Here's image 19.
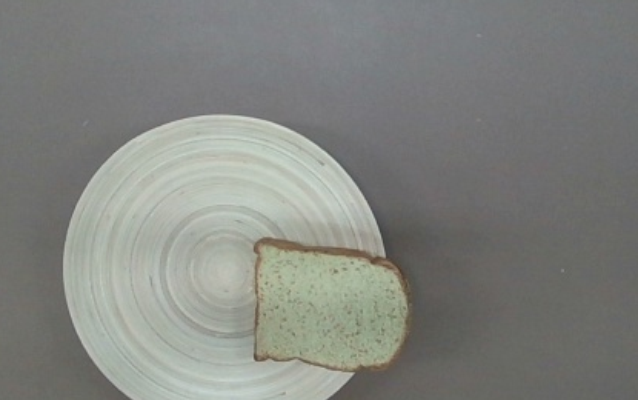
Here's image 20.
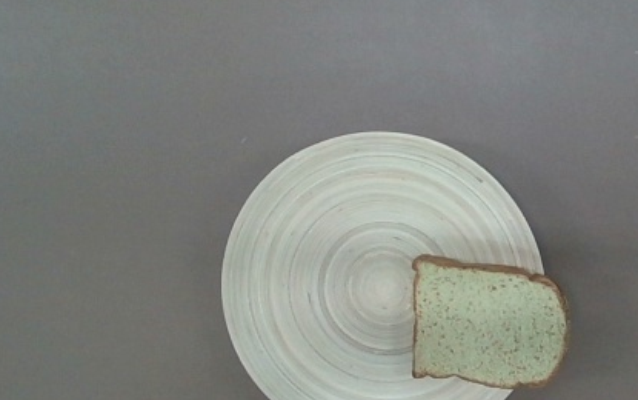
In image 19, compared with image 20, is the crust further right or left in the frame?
left
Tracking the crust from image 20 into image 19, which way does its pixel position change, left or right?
left
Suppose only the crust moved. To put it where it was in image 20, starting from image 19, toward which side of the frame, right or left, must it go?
right
